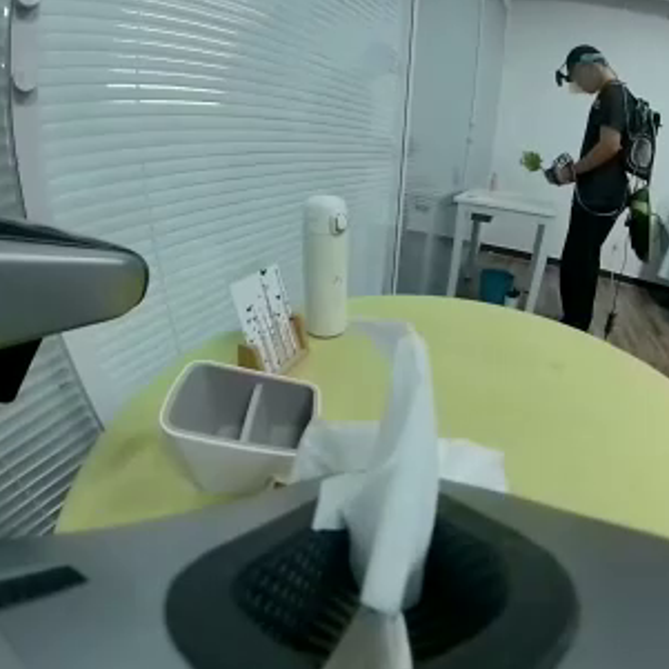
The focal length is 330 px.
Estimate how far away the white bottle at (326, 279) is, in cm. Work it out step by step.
True size ≈ 20.1 cm
Opposite edges: (326, 196), (326, 336)
Size in pixels = 336 - 196 = 140 px
Distance = focal length · true size / size in pixels = 330 · 20.1 / 140 = 47.4 cm
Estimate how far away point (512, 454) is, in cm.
31.8
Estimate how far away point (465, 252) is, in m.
2.406
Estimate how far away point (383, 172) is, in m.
1.065
